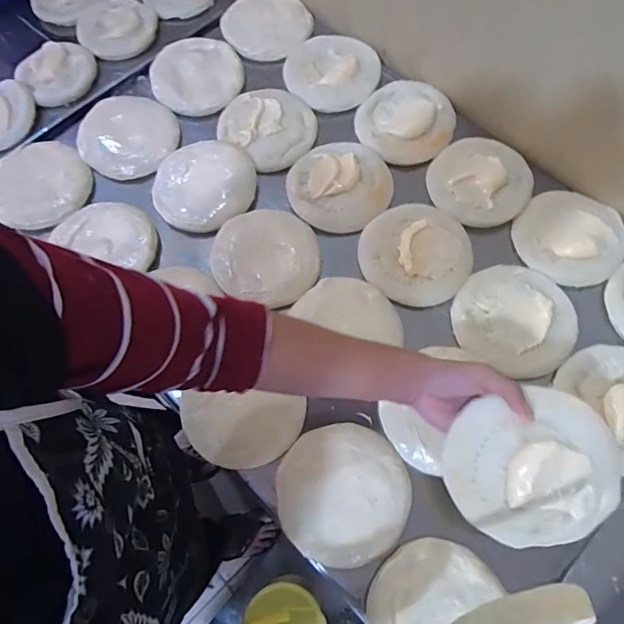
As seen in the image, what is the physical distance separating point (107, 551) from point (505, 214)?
61.0cm

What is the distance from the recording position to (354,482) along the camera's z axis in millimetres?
526

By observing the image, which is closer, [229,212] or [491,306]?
[491,306]

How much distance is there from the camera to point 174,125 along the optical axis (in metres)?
0.754

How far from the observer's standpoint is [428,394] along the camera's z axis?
0.477 meters

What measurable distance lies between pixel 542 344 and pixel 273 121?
50.1 cm

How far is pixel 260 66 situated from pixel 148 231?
1.187 ft

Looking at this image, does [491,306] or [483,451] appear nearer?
[483,451]

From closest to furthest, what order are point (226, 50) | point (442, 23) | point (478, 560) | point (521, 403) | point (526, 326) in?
point (521, 403) → point (478, 560) → point (526, 326) → point (442, 23) → point (226, 50)

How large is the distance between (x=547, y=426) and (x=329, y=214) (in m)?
0.393

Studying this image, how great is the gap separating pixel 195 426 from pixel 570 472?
399 mm

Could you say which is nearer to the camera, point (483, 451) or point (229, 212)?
point (483, 451)

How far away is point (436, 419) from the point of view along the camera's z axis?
19.03 inches

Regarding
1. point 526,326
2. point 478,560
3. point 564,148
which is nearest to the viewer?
point 478,560

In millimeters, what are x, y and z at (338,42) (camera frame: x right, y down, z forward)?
(44, -451, 797)

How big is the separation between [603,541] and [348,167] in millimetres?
568

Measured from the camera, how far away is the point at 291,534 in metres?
0.509

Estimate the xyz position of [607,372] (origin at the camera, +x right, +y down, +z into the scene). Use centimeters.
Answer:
(35.4, 7.2, 57.1)

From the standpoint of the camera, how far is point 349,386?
0.459m

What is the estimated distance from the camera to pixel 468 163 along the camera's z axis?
2.258ft

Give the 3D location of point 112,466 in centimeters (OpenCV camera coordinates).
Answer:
(-13.5, 10.5, 32.3)

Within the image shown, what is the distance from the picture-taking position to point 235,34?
31.46 inches

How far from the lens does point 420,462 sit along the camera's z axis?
549 mm
